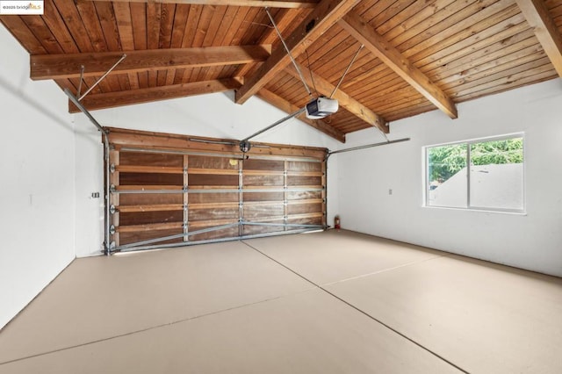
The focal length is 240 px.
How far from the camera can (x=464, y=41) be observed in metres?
3.07

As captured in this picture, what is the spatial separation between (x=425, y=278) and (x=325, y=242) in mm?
2208

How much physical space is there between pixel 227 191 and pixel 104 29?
3.38m

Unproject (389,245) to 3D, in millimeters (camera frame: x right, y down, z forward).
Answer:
(2192, 1181, 4926)

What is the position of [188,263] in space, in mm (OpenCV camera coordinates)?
(-1438, 1192, 3781)

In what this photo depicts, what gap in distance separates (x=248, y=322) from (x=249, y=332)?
0.47ft

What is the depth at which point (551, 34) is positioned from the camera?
2520 mm

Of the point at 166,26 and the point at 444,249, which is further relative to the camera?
the point at 444,249

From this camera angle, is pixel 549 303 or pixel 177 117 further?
pixel 177 117

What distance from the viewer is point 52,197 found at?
10.2 feet

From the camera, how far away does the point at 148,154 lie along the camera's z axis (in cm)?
462

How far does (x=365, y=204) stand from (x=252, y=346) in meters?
4.87

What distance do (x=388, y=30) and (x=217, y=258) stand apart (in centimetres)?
419

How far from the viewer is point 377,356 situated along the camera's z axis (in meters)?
1.74

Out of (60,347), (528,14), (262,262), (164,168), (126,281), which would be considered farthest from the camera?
(164,168)

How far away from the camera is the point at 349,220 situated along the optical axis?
258 inches

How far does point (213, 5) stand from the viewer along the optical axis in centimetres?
261

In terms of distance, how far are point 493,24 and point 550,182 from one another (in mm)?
2212

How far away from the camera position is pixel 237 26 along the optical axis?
3.17 metres

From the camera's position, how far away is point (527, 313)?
2.30m

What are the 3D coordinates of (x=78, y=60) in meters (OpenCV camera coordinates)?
(-2.34, -1.47, 2.82)

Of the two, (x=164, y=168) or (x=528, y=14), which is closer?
(x=528, y=14)

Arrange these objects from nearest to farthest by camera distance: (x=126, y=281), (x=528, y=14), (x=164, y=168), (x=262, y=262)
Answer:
(x=528, y=14)
(x=126, y=281)
(x=262, y=262)
(x=164, y=168)
